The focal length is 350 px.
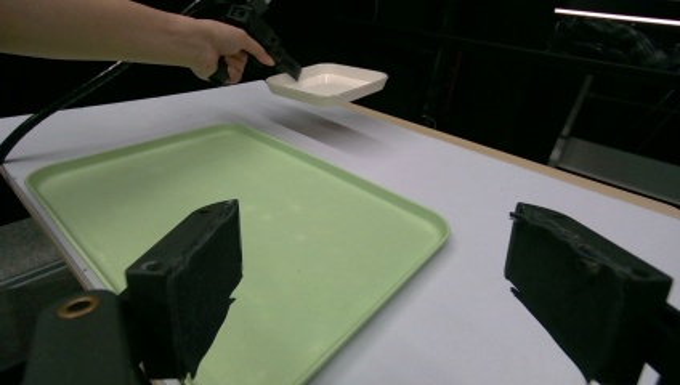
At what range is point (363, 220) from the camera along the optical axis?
35.6 centimetres

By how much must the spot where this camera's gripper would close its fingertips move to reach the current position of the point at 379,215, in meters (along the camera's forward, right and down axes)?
(0.253, 0.033, 0.018)

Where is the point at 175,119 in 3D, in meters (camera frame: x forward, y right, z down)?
(0.569, -0.268, -0.119)

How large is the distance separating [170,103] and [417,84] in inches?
59.61

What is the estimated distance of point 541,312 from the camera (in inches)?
3.31

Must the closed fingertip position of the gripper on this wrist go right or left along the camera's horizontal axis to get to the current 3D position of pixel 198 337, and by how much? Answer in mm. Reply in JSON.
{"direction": "left", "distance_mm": 38}

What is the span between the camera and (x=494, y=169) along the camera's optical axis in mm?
500

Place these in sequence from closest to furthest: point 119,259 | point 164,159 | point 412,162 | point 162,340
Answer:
point 162,340 < point 119,259 < point 164,159 < point 412,162

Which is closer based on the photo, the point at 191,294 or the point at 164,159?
the point at 191,294

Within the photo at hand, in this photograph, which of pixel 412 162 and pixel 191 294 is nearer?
pixel 191 294

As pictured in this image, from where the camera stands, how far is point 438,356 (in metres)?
0.234

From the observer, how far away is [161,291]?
61mm

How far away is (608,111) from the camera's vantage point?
1512 mm

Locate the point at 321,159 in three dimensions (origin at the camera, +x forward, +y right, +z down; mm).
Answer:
(443, -23, -41)

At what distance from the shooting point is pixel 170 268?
63 millimetres

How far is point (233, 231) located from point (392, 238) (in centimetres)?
26.1

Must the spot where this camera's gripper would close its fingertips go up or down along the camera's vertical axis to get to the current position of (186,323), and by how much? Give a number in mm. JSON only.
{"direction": "down", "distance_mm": 19}

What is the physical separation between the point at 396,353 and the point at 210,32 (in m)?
0.417

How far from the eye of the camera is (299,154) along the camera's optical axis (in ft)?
1.513

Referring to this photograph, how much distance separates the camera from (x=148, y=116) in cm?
57.3

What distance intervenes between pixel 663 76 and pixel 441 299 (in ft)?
3.768

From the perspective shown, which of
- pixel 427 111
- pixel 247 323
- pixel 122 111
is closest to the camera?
pixel 247 323

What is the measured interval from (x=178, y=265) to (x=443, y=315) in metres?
0.242

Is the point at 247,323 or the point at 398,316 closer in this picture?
the point at 247,323

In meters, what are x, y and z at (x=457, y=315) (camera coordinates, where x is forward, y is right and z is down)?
(0.266, 0.091, 0.094)

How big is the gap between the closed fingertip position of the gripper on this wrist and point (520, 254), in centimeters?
4.5

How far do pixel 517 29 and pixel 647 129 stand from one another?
0.714 metres
